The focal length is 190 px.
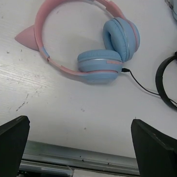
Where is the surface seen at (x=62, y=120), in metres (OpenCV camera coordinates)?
(-0.055, 0.068, 0.396)

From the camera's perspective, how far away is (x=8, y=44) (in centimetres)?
37.5

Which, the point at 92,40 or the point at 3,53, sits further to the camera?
the point at 92,40

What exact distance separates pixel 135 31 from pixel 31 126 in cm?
27.5

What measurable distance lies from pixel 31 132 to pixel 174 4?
1.410ft

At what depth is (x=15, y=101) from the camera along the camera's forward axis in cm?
37.3

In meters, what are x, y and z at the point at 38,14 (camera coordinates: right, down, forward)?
(-0.097, -0.142, 0.371)

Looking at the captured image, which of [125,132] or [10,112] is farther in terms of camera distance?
[125,132]

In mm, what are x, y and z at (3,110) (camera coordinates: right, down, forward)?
(-166, 43, 367)

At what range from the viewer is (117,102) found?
43.0 centimetres

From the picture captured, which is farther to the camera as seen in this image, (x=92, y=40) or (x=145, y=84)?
(x=145, y=84)

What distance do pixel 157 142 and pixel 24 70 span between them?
336 millimetres

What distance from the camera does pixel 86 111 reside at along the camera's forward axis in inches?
16.16

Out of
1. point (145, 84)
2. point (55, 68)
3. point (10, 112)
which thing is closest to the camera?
point (10, 112)

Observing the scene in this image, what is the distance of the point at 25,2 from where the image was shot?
1.271ft

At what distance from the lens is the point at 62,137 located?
39.5 centimetres

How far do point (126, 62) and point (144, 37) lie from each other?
7.7 cm

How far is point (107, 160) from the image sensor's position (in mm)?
419

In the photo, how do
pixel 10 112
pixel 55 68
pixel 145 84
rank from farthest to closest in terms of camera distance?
pixel 145 84, pixel 55 68, pixel 10 112

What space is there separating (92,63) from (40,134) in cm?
17.7

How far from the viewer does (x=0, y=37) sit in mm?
371

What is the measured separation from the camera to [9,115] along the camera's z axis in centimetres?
37.0

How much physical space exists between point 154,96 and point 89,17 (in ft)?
0.767
